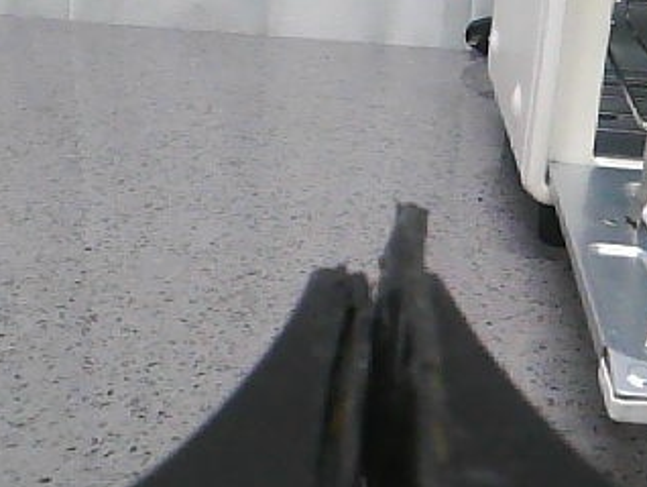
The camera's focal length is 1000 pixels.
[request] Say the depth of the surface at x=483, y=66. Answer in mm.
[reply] approx. 724 millimetres
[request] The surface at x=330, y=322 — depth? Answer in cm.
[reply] approx. 10.7 centimetres
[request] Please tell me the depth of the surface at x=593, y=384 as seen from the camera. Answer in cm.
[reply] approx. 32.9 centimetres
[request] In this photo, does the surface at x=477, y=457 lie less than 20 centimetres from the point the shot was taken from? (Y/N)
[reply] Y
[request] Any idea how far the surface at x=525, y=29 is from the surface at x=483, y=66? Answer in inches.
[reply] approx. 12.0 inches
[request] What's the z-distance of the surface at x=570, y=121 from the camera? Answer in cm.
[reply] approx. 39.1 centimetres
